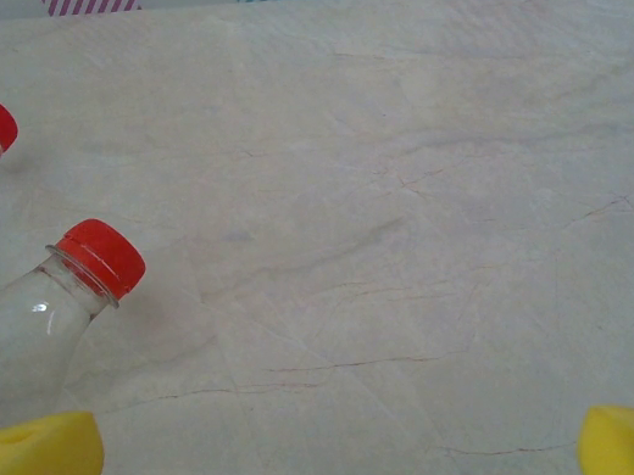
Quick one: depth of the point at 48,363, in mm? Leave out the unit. 190
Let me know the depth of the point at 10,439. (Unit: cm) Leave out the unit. 7.9
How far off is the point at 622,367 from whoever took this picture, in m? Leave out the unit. 0.161
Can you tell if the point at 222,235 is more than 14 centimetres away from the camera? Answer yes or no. yes
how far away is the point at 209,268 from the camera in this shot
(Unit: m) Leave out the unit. 0.213
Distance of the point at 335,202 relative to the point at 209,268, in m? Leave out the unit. 0.067
